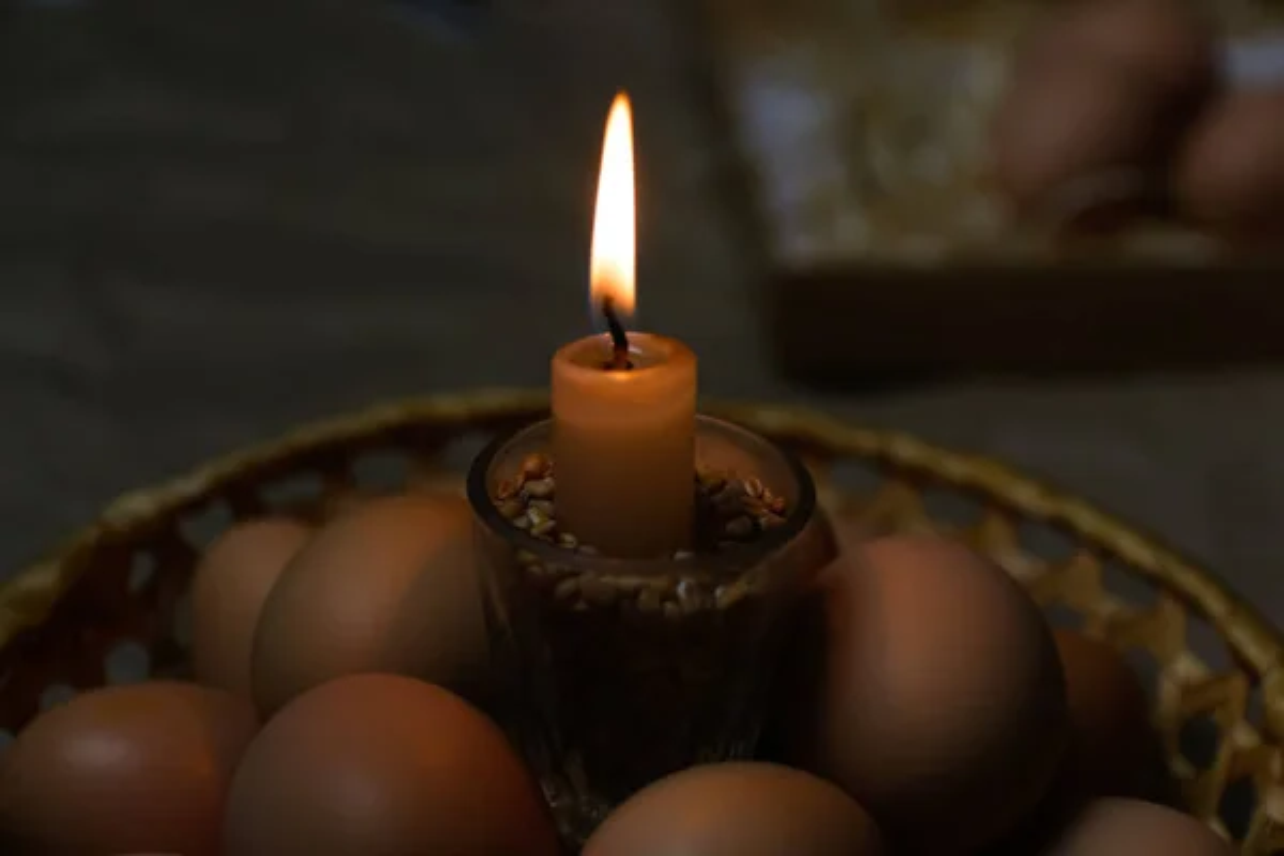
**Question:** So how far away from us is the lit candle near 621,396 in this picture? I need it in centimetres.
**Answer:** 32 centimetres

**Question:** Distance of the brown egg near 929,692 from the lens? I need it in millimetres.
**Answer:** 332 millimetres

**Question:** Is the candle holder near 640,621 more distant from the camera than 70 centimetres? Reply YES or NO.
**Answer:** NO

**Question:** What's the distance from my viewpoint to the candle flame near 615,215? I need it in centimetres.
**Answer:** 34 centimetres

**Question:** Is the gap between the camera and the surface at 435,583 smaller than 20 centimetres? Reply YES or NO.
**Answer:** NO

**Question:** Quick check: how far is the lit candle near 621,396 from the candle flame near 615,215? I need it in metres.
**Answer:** 0.03 metres

